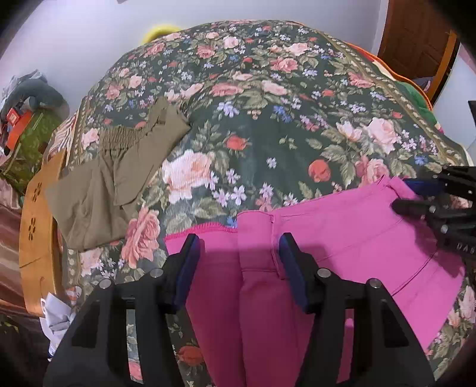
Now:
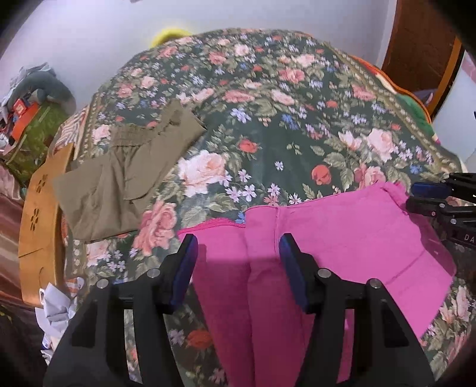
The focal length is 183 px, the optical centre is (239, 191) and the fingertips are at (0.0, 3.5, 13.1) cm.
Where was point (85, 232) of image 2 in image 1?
[77, 241]
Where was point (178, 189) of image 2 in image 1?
[162, 195]
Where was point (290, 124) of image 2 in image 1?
[283, 116]
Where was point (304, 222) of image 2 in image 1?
[301, 225]
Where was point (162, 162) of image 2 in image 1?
[149, 164]
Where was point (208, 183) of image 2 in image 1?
[192, 187]
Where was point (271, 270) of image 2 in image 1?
[265, 279]
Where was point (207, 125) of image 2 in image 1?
[192, 123]
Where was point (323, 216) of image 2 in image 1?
[321, 217]
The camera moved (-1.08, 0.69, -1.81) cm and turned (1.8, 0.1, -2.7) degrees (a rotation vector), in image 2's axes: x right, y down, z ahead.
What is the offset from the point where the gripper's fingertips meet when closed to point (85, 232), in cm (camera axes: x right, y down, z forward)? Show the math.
Match in image 1: (77, 241)
Lens distortion: too large to triangulate
Estimated depth ≈ 21.6 cm
Right of the camera ≈ -25.4 cm
Down from the camera ≈ 6.7 cm
From the fingertips = (right, down, depth) - fingertips = (-25.4, 6.7, 21.6) - (0.0, 3.5, 13.1) = (-25.4, 3.2, 8.5) cm
Would closing now pinch that exact spot? no
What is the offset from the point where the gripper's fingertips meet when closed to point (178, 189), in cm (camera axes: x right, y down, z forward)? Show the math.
Match in image 1: (162, 195)
Lens distortion: too large to triangulate
Estimated depth ≈ 18.0 cm
Right of the camera = (x - centre x) × depth / focal length = (178 - 239) × 18.0 / 183 = -6.0 cm
Down from the camera = (y - centre y) × depth / focal length = (189 - 191) × 18.0 / 183 = -0.2 cm
From the fingertips = (right, down, depth) - fingertips = (-6.0, -0.2, 18.0) - (0.0, 3.5, 13.1) = (-6.0, -3.7, 4.9) cm
Would closing now pinch that exact spot? no
